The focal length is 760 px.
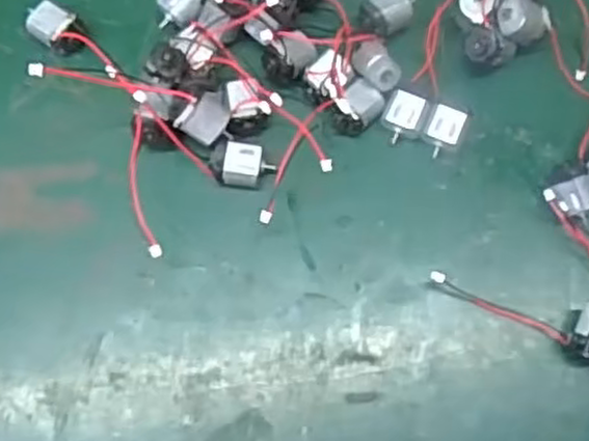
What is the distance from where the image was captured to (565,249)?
34.2 centimetres

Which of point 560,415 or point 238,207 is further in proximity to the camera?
point 238,207

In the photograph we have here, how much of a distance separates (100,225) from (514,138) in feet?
0.651

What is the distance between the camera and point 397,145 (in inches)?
14.13

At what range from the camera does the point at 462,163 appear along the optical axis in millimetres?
354

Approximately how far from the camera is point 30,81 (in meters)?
0.374

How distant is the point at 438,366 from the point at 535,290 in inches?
2.23

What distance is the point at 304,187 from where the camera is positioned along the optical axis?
357 millimetres

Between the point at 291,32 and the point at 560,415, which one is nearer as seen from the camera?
the point at 560,415

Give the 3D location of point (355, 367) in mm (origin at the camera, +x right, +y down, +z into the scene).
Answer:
(27, 64, 333)

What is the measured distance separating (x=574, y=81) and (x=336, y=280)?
15.2cm

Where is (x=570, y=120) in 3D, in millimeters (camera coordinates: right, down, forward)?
(133, -48, 356)

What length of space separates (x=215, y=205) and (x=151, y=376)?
0.263 feet

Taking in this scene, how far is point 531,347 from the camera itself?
0.330m

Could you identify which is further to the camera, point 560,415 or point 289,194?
point 289,194

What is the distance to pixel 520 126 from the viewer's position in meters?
0.357

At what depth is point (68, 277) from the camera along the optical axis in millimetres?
354

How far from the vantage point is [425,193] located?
0.353m

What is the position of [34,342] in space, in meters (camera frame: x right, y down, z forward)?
(-0.112, 0.053, 0.346)

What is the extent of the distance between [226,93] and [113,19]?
0.255 feet

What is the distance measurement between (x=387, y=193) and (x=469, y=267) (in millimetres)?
51
